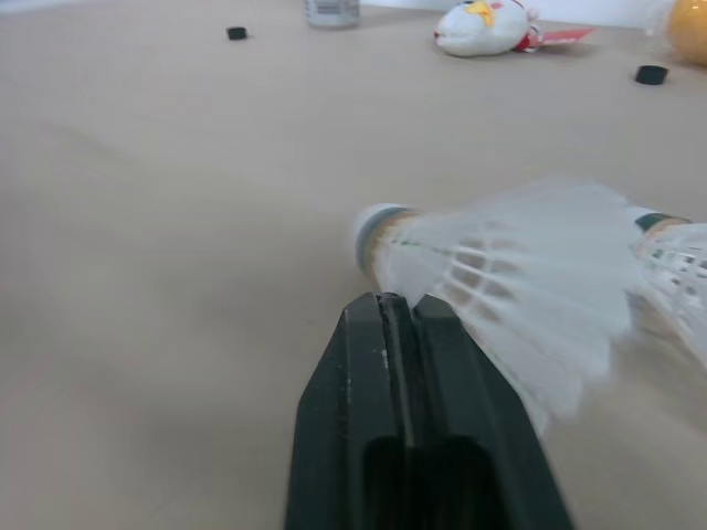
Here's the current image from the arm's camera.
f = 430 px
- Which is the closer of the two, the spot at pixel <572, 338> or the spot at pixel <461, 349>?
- Should be the spot at pixel <461, 349>.
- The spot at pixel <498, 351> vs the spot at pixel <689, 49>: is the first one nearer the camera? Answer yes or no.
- Yes
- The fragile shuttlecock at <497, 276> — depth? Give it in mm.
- It's 120mm away.
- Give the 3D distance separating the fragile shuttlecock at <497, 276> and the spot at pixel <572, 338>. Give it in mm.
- My estimate is 25mm.
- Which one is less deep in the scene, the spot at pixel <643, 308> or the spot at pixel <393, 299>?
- I'd say the spot at pixel <393, 299>.
